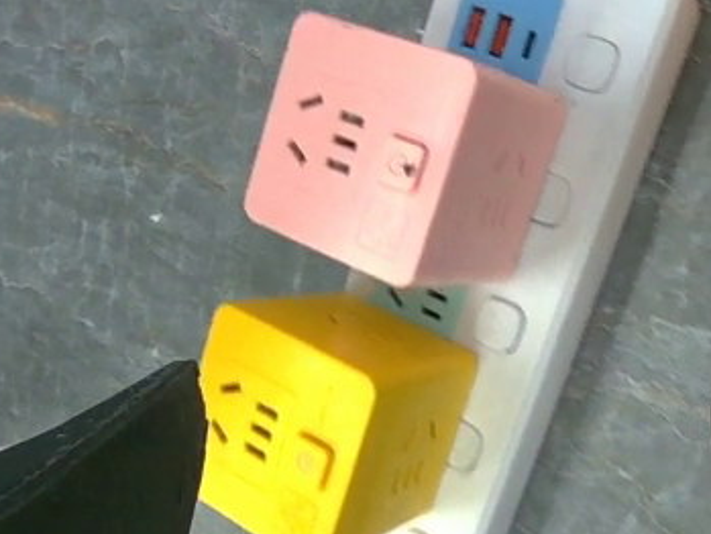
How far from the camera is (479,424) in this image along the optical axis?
10.90 inches

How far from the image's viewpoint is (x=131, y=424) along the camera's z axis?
12.0 centimetres

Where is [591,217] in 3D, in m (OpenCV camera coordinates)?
(0.070, -0.015, 0.255)

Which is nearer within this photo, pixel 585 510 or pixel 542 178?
pixel 542 178

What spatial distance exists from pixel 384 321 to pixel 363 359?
0.045m

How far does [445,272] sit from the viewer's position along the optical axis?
0.233m

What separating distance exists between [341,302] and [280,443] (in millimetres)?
60

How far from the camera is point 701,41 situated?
0.862 ft

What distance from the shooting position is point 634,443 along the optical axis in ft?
0.913

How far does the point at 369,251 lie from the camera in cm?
22.7

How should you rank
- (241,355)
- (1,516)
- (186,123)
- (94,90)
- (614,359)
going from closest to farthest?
(1,516) → (241,355) → (614,359) → (186,123) → (94,90)

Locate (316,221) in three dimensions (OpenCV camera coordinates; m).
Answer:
(-0.009, -0.012, 0.236)

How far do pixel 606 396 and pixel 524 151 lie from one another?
3.62 inches

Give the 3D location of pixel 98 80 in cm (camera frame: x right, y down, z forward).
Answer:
(-11.4, -8.4, 41.6)

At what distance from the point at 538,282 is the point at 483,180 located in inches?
1.95

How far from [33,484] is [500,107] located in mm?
158

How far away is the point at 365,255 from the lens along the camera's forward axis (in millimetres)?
228

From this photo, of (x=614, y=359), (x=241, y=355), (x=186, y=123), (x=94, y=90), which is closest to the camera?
(x=241, y=355)

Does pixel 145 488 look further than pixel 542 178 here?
No

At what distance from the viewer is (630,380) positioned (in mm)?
279

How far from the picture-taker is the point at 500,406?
0.273 m

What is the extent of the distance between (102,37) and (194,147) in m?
0.076

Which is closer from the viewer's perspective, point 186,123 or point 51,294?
point 186,123
